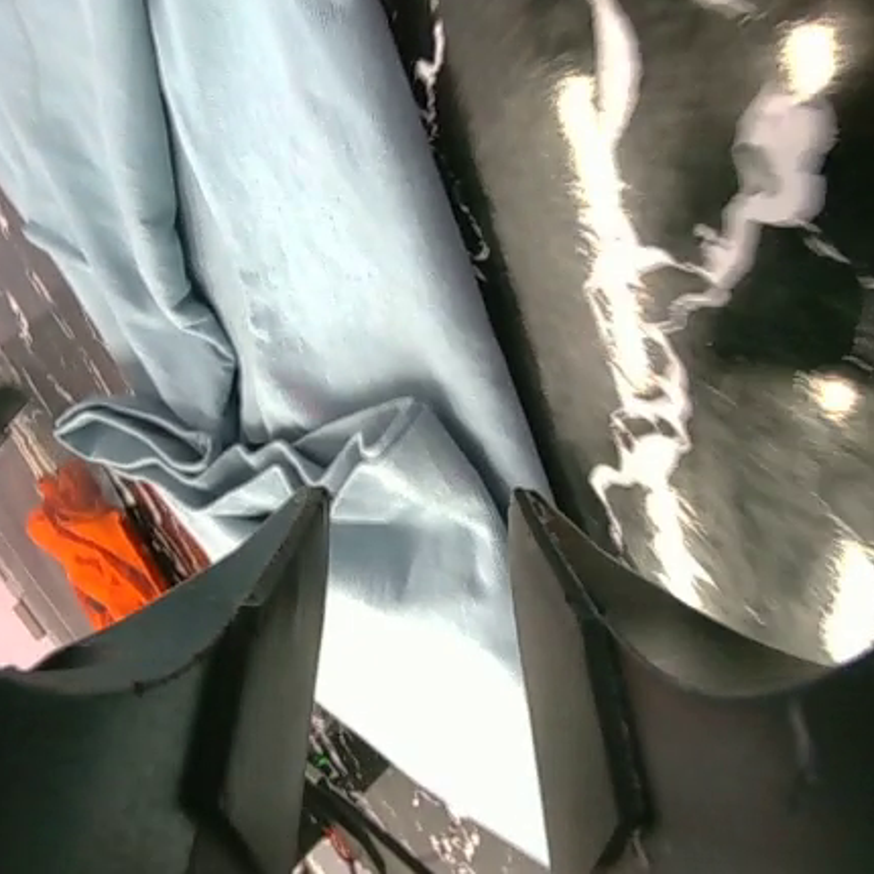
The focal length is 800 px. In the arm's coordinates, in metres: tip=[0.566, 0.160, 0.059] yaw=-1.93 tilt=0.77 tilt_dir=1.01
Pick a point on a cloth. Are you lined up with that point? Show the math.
Cloth: at (277, 204)
Spot straight below the gripper: (558, 383)
Offset right in the picture ≈ -0.085 m
Offset up in the picture ≈ 0.016 m
Picture right, in the arm's axes = (cos(yaw), sin(yaw)) = (cos(-1.93), sin(-1.93)) = (-0.352, -0.936)
Picture up, in the arm's axes = (-sin(yaw), cos(yaw)) = (0.936, -0.352)
Move = offset right × picture right + offset up × picture up = -0.085 × (-0.352, -0.936) + 0.016 × (0.936, -0.352) = (0.045, 0.074) m
Goal = tip + move = (0.566, 0.160) + (0.045, 0.074) = (0.611, 0.234) m
Length of the move = √(0.045² + 0.074²) = 0.087 m
Lined up (within 0.02 m)? 0.087 ≥ 0.02, so no
